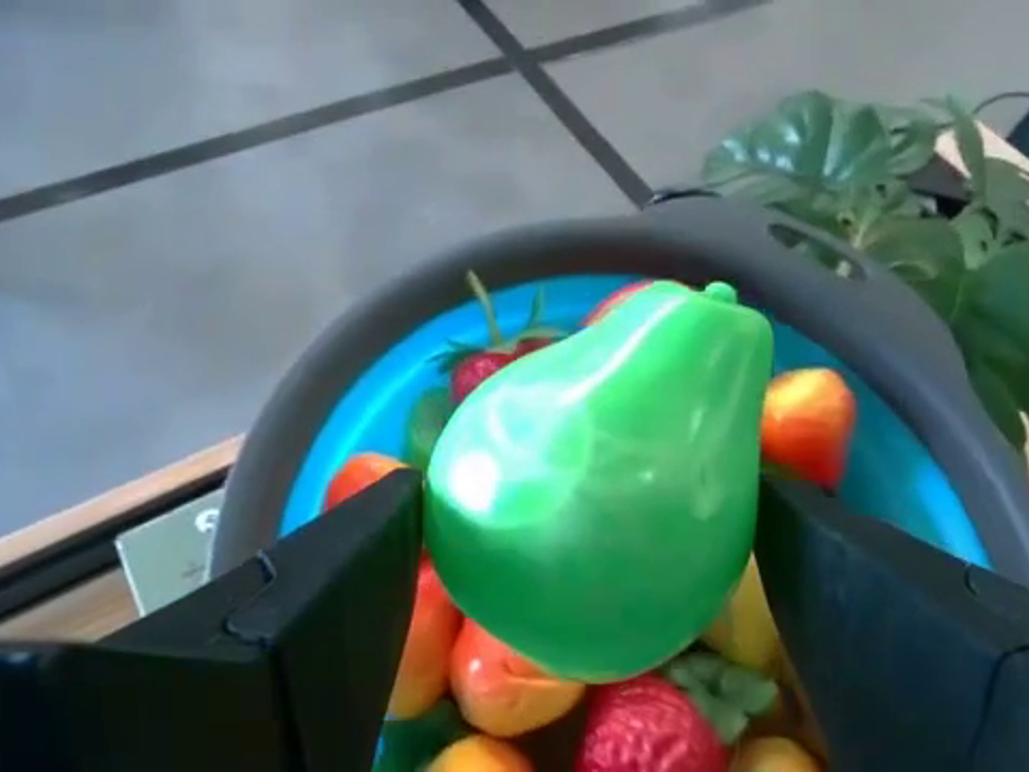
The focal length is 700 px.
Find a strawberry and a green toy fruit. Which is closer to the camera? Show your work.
Strawberry: at (648, 732), depth ≈ 13.7 cm
Green toy fruit: at (594, 468), depth ≈ 8.6 cm
Comparison: 8.6 < 13.7
Closer: green toy fruit
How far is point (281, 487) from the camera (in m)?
0.16
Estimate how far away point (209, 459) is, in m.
0.39
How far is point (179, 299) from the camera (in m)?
1.46
